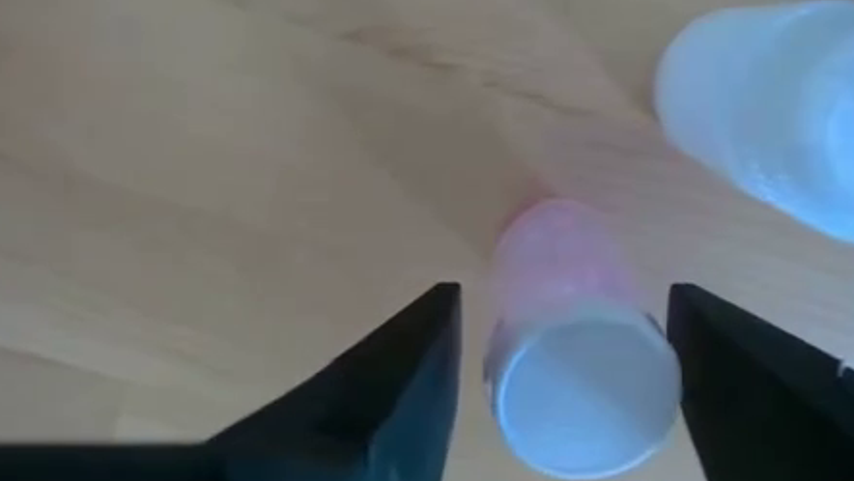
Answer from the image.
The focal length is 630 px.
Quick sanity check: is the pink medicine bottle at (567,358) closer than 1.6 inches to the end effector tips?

Yes.

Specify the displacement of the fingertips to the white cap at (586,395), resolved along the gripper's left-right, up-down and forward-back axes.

0.0 inches right / 0.0 inches down / 0.9 inches back.

